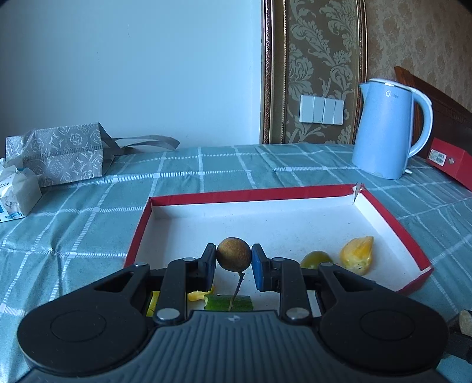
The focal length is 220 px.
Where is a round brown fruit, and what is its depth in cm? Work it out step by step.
Pixel: (233, 252)
Endpoints: (231, 271), (236, 238)
Span in pixels = √((236 − 231)² + (271 − 238)²) = 33 px
True span ≈ 2.2 cm
Depth = focal length × true span / span in pixels = 220 × 2.2 / 33 = 14.7 cm
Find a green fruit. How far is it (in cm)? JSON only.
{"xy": [313, 258], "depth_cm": 19.1}
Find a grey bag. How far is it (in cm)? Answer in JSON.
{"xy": [62, 154], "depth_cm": 37.0}
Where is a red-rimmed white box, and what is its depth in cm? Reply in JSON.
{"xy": [292, 222], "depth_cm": 28.1}
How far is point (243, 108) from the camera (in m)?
0.64
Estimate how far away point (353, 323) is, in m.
0.05
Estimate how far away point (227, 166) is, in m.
0.46
